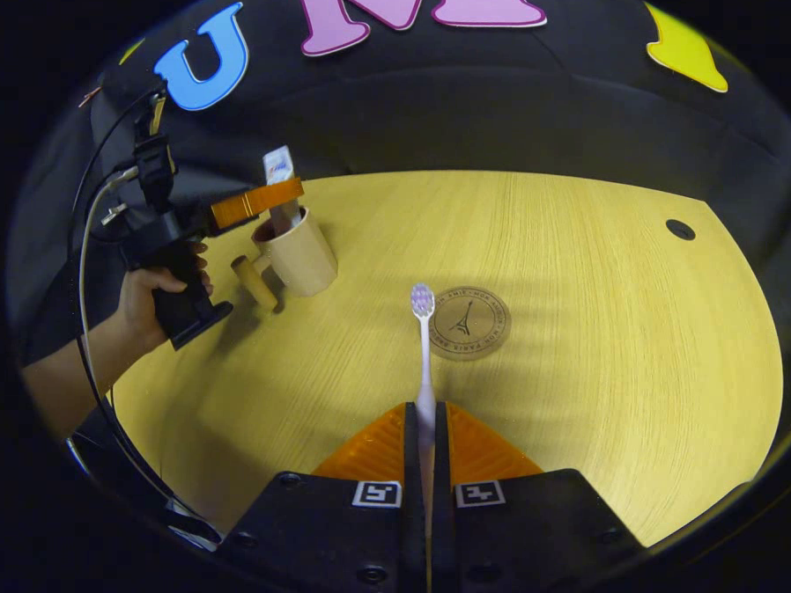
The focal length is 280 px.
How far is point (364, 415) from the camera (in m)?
0.22
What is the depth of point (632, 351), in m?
0.20
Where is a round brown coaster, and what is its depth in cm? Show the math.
Position in the image: (470, 322)
Edge pixels: (431, 323), (509, 323)
Apparent span = 509 − 431 = 78 px
Physical span ≈ 7.7 cm
Distance from the camera = focal length × physical span / apparent span = 280 × 7.7 / 78 = 27.6 cm
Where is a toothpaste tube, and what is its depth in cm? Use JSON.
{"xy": [278, 165], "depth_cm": 27.2}
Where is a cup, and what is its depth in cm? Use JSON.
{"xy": [307, 259], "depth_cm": 31.0}
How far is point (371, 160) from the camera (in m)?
0.51
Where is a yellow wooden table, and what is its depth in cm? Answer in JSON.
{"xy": [598, 355], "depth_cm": 20.9}
